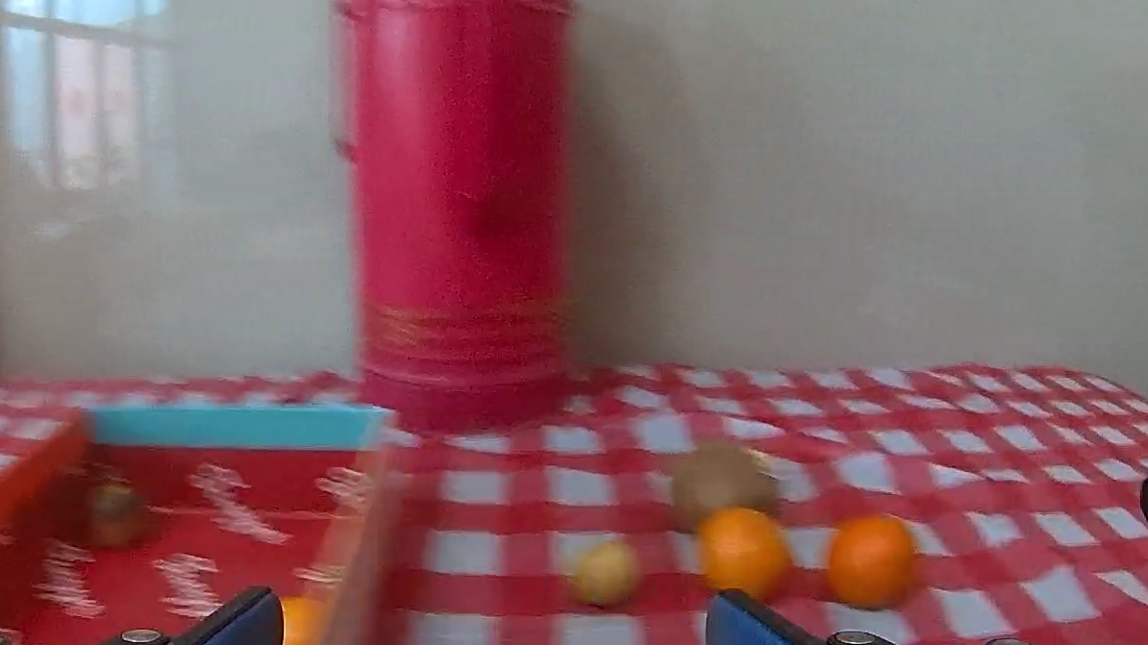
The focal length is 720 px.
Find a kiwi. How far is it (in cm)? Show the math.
Pixel: (723, 486)
Edges: (670, 492), (769, 470)
Size in pixels = √((769 - 670)² + (492 - 470)²) = 101 px
Actual size ≈ 4.6 cm
Depth = focal length · actual size / size in pixels = 720 · 4.6 / 101 = 32.8 cm
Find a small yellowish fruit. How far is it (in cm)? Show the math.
Pixel: (605, 573)
Edges: (571, 590), (639, 561)
Size in pixels = √((639 - 571)² + (590 - 561)²) = 74 px
Actual size ≈ 2.9 cm
Depth = focal length · actual size / size in pixels = 720 · 2.9 / 74 = 28.2 cm
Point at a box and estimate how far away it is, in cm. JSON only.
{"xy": [209, 530], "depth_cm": 32.5}
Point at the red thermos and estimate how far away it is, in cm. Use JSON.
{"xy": [463, 163], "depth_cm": 37.6}
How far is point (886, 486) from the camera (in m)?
0.35
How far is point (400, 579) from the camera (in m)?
0.30
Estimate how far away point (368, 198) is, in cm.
41.4
